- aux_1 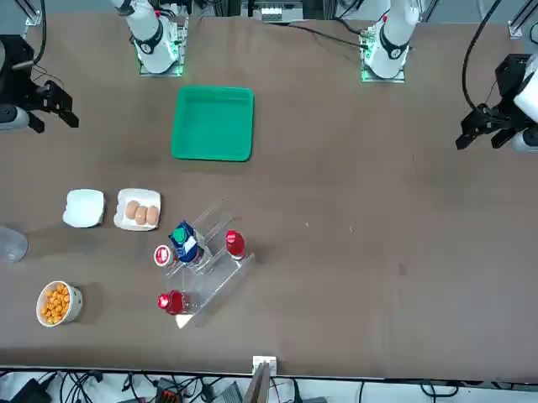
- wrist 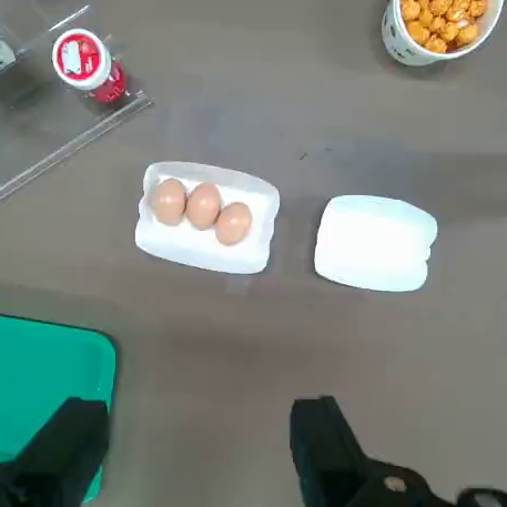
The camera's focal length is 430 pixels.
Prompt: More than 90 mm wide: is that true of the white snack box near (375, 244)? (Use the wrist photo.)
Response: yes

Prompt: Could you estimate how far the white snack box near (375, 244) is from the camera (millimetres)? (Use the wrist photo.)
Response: 548 mm

